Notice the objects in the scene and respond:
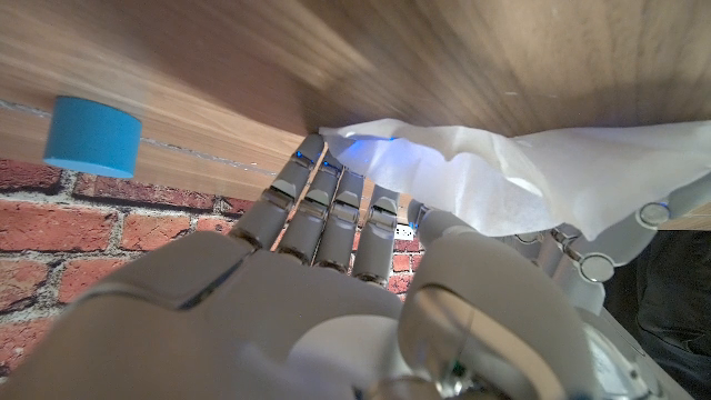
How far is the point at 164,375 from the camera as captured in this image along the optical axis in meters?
0.045

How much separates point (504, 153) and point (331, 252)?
3.75 inches

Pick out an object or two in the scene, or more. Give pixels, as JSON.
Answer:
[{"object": "raised filter", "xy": [489, 171]}, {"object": "blue bottle cap", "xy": [92, 133]}]

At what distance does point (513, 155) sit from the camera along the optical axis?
121 millimetres

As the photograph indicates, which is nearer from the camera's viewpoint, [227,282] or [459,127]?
[227,282]

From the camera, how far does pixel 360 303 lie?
2.56 inches

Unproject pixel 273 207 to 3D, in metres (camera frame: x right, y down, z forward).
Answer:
(-0.033, 0.000, 0.104)

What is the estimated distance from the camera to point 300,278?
6.8cm

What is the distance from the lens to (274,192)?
0.362ft

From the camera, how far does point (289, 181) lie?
11.5 centimetres

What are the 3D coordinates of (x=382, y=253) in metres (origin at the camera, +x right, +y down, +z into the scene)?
(0.014, 0.020, 0.108)

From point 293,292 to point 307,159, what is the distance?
0.076 meters

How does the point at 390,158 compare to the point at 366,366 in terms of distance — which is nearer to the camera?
the point at 366,366

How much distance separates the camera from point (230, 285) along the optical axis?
0.061 meters

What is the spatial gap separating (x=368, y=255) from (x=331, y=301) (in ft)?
0.148

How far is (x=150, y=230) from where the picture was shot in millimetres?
397

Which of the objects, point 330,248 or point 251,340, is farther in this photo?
point 330,248
